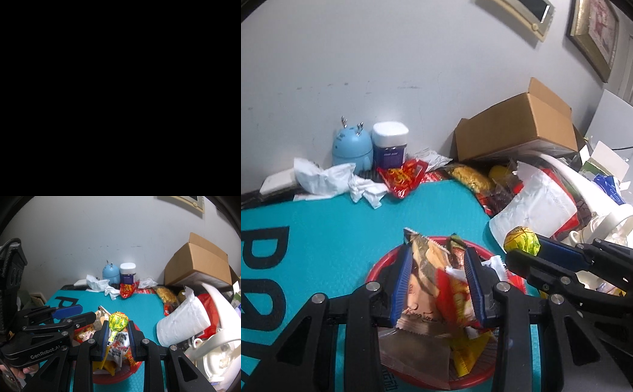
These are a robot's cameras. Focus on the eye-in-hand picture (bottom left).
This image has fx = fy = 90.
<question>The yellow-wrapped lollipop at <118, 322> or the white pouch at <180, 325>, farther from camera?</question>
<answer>The white pouch.</answer>
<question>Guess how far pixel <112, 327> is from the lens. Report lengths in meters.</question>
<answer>0.111 metres.</answer>
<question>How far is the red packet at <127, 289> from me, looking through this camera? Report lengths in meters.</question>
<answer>0.366 metres.</answer>
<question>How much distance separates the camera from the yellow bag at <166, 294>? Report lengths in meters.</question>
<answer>0.315 metres.</answer>
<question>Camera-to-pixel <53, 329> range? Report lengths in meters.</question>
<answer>0.077 metres.</answer>
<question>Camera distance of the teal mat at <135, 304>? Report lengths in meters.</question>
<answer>0.334 metres.</answer>
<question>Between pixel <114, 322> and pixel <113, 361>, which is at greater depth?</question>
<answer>Pixel <113, 361>.</answer>
